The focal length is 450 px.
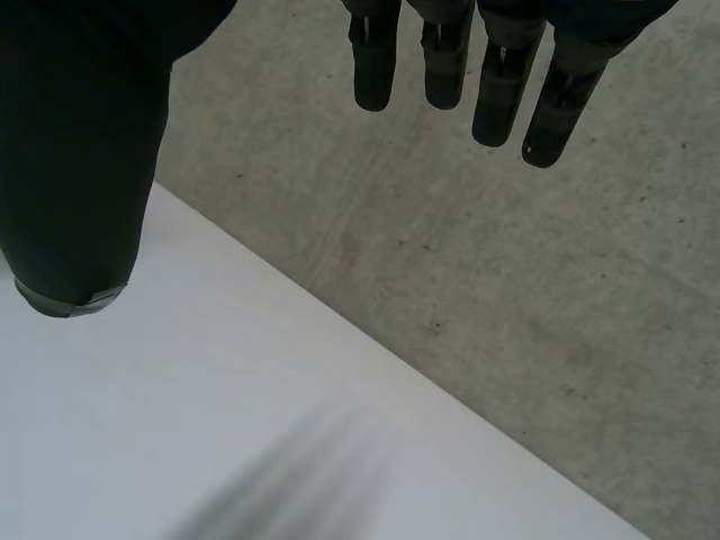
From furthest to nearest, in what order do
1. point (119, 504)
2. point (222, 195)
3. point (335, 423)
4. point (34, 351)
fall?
point (222, 195) → point (335, 423) → point (34, 351) → point (119, 504)

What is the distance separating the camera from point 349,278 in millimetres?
716

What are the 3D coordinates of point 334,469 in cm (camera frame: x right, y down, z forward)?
(-1.9, 17.8, 38.6)

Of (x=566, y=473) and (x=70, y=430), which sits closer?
(x=70, y=430)

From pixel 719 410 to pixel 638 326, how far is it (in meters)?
0.13

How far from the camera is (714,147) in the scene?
20.74 inches

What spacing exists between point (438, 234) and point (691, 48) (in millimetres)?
376

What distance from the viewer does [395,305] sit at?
27.19 inches

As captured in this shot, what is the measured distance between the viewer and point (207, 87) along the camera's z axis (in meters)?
0.79

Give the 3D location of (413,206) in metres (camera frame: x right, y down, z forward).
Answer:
(0.086, -0.090, 0.668)

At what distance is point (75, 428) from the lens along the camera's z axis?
0.965 ft

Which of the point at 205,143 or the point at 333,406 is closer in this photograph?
the point at 333,406

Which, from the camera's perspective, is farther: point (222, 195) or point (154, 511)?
point (222, 195)

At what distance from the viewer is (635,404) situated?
580 millimetres

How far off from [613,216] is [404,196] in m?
0.28

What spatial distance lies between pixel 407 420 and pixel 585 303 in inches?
11.32

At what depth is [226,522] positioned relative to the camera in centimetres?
28.9

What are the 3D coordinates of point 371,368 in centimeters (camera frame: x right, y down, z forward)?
(2.1, 13.9, 60.6)

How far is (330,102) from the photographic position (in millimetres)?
703

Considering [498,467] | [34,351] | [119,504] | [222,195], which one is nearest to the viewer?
[119,504]

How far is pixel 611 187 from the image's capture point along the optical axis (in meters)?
0.57

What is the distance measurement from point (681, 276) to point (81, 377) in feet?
2.15

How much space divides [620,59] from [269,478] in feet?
2.04
